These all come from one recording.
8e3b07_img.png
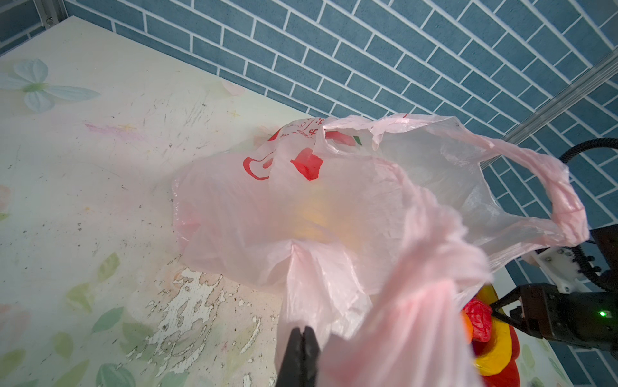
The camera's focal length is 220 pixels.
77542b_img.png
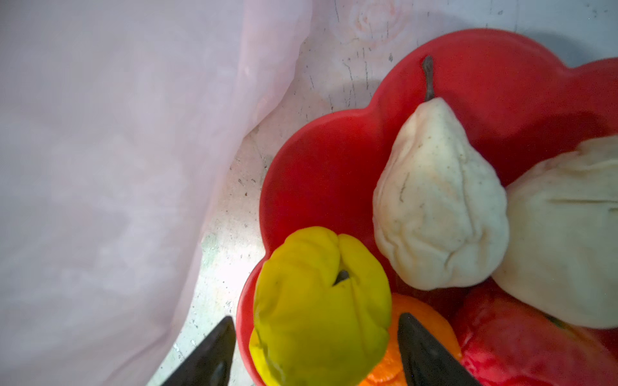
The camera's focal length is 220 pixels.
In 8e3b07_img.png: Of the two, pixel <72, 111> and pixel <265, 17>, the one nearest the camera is pixel <72, 111>.
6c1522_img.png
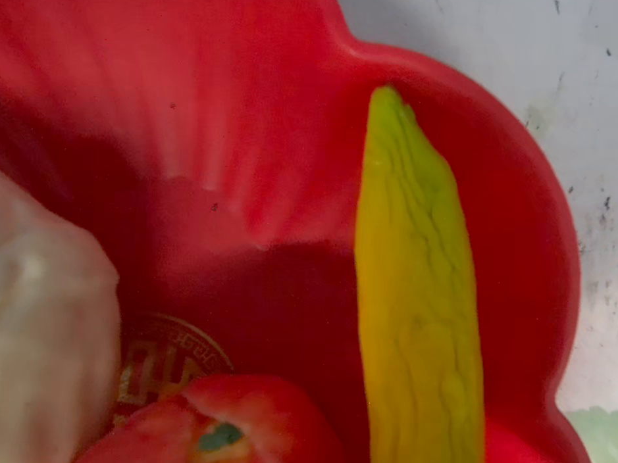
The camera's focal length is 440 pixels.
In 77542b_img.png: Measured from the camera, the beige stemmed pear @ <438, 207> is nine centimetres away.
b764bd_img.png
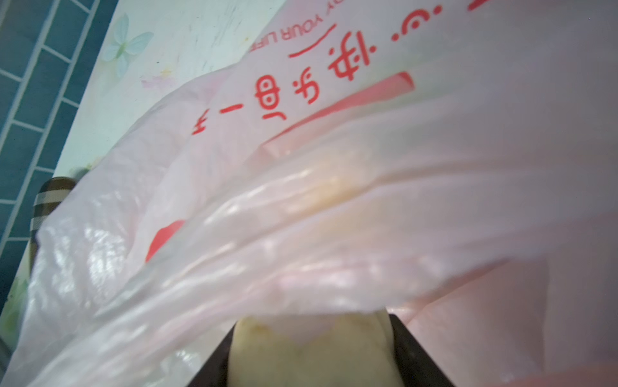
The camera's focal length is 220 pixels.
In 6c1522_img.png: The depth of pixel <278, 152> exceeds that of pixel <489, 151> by three centimetres.
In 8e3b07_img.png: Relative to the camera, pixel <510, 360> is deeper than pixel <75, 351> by fifteen centimetres.
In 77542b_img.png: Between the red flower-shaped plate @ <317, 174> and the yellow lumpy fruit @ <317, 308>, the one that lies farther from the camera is the red flower-shaped plate.
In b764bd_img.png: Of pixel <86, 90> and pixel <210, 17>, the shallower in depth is pixel <210, 17>.
